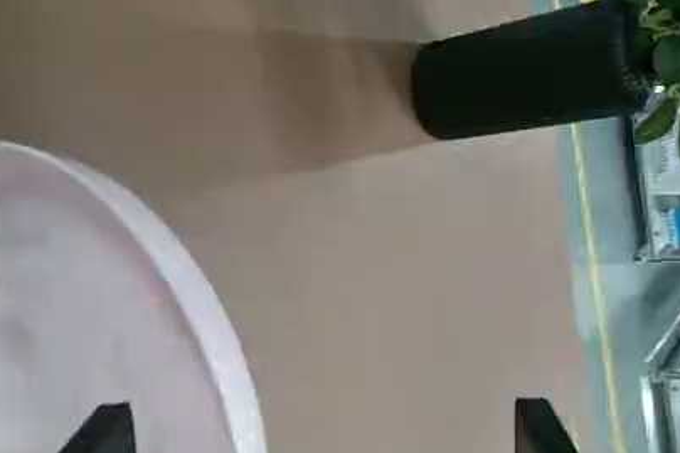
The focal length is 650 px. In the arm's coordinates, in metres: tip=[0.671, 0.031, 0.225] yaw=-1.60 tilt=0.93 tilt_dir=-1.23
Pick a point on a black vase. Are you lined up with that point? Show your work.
Black vase: pixel (534, 71)
Where the gripper would land, going straight down: (239, 391)
Offset right in the picture ~ 0.350 m
Offset up in the picture ~ 0.201 m
Picture right, in the arm's axes = (cos(yaw), sin(yaw)) = (cos(-1.60), sin(-1.60)) = (-0.029, -1.000)
Picture up, in the arm's axes = (-sin(yaw), cos(yaw)) = (1.000, -0.029)
Move = offset right * picture right + offset up * picture up = 0.350 * (-0.029, -1.000) + 0.201 * (1.000, -0.029) = (0.191, -0.356) m
Target = tip + move = (0.671, 0.031) + (0.191, -0.356) = (0.862, -0.325) m
Length of the move = sqrt(0.191**2 + (-0.356)**2) = 0.404 m
Lined up (within 0.02 m)? 0.404 >= 0.02, so no
